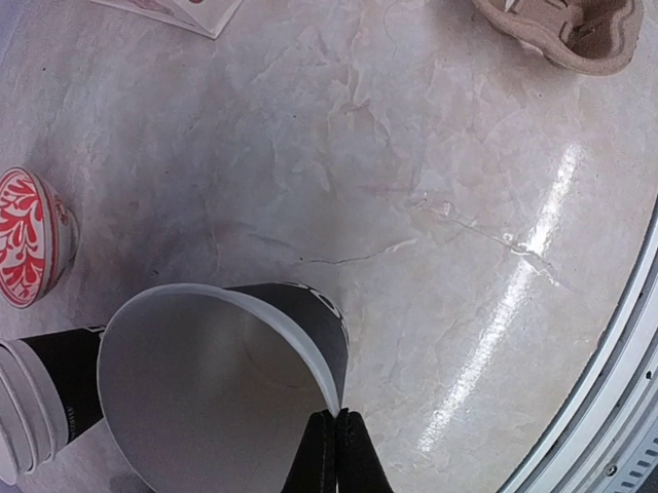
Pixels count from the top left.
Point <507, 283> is zero centimetres above the table.
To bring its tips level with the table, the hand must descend twelve centimetres.
